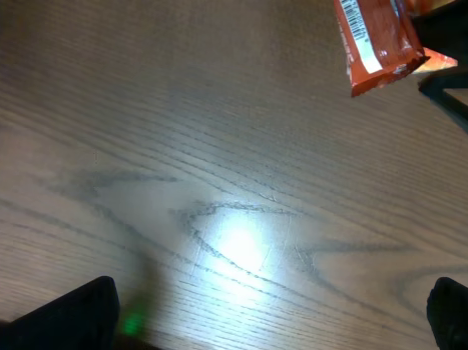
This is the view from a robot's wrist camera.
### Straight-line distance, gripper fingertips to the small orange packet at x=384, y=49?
Straight-line range from the fingertips to the small orange packet at x=384, y=49: 14.3 cm.

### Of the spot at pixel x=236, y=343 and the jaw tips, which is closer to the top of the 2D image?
The jaw tips are closer to the top edge than the spot at pixel x=236, y=343.

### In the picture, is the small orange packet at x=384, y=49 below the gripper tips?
No.

